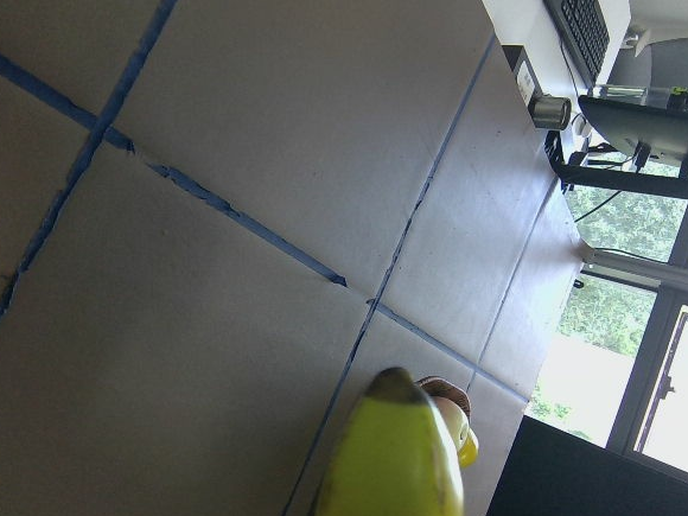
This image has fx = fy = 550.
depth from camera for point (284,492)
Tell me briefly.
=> Looks like 62 centimetres.
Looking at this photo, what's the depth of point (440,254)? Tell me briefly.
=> About 77 centimetres from the camera.
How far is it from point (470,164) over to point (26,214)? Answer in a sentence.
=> That's roughly 59 centimetres.
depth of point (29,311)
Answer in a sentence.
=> That's 35 centimetres.
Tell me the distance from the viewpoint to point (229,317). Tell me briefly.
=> Close to 49 centimetres.
